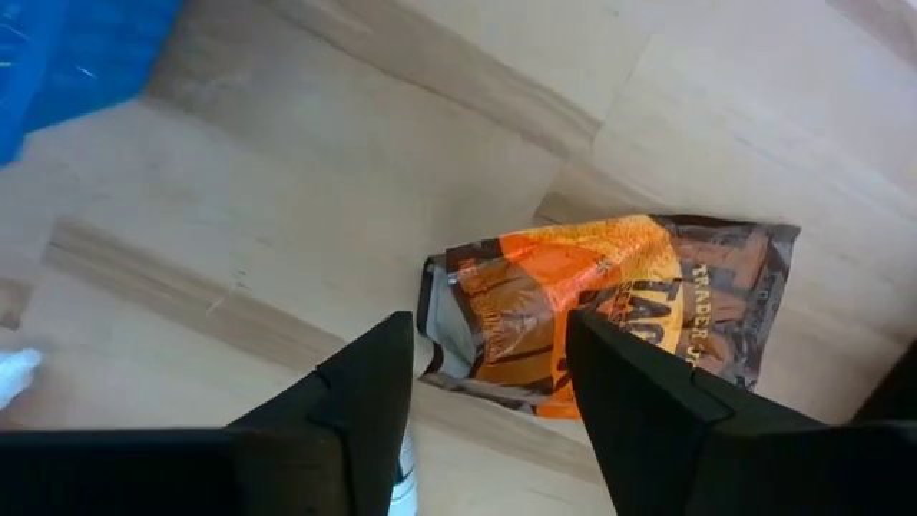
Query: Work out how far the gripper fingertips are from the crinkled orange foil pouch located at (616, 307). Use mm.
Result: Roughly 45 mm
